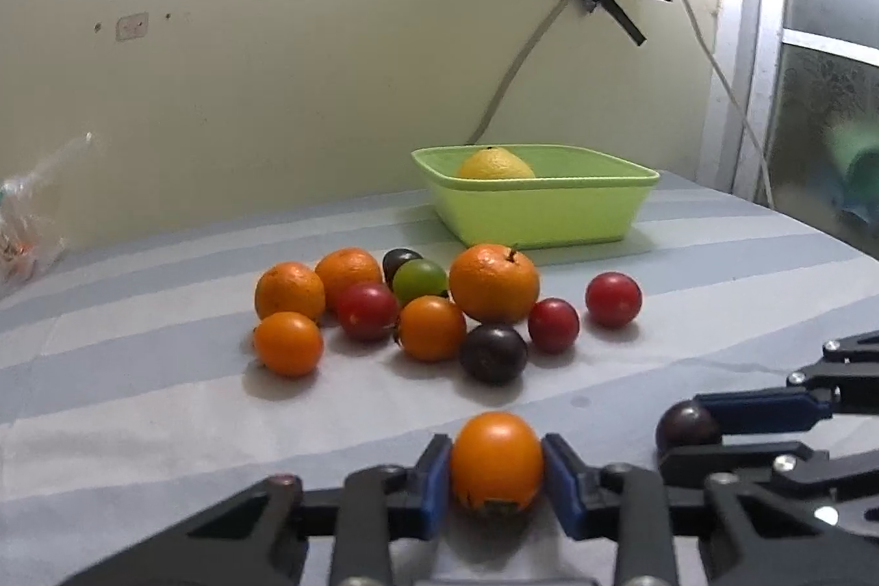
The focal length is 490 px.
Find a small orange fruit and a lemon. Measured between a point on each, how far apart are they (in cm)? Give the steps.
Small orange fruit: pixel (288, 340), depth: about 19.4 cm
Lemon: pixel (490, 164), depth: about 33.9 cm
Offset across the image: about 15.1 cm
Depth offset = 33.9 - 19.4 = 14.5 cm
Straight-line distance = sqrt(offset across the image^2 + depth offset^2) = sqrt(15.1^2 + 14.5^2) = 20.9 cm
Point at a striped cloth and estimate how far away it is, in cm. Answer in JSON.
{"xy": [125, 405], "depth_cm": 17.8}
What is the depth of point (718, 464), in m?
0.15
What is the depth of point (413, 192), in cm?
49.1
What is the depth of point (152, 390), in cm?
18.8
